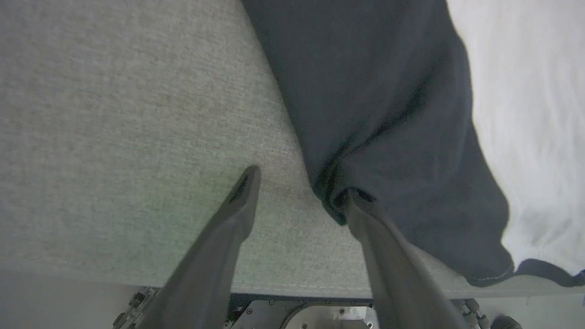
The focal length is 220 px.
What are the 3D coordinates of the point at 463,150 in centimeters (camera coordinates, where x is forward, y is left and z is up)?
(14.9, -11.7, 0.4)

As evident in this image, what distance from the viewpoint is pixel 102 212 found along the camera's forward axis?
0.338ft

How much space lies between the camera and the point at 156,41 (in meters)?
0.10

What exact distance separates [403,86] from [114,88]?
14.7 centimetres

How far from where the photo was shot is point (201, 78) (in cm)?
10.9

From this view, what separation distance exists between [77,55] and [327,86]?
0.378 ft

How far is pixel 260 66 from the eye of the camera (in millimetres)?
113

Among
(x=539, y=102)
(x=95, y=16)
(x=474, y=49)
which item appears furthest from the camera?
(x=539, y=102)

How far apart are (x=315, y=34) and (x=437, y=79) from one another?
7.4cm

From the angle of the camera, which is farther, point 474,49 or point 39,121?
point 474,49

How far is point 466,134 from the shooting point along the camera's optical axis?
0.15 m

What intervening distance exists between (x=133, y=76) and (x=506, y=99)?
228 mm

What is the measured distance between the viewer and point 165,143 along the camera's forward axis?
11.0 centimetres

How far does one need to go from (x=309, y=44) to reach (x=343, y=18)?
2.2cm

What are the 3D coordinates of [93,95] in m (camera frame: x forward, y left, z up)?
(0.099, 0.089, 0.027)

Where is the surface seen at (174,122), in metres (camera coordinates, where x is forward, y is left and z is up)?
(0.109, 0.057, 0.016)

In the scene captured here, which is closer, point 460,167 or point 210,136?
point 210,136

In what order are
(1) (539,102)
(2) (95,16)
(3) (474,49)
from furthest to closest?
1. (1) (539,102)
2. (3) (474,49)
3. (2) (95,16)

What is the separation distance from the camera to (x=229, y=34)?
0.11 m

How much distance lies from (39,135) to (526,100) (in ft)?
0.95

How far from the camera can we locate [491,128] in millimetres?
152

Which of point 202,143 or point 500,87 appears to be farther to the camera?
point 500,87

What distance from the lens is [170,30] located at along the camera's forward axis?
103 mm
